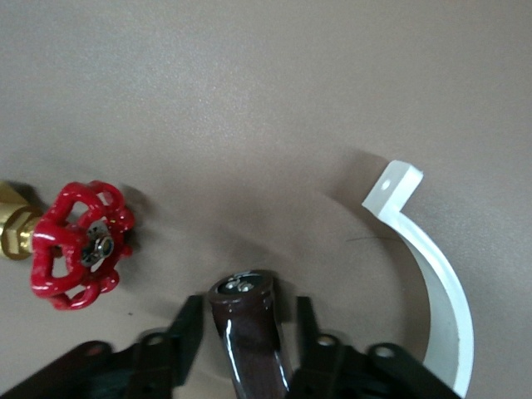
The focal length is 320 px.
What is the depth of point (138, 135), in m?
0.149
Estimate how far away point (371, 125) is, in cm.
15.1
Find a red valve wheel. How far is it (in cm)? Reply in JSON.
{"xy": [79, 245], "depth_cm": 11.4}
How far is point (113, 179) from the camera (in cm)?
15.3
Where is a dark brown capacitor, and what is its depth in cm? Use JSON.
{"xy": [249, 333], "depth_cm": 14.4}
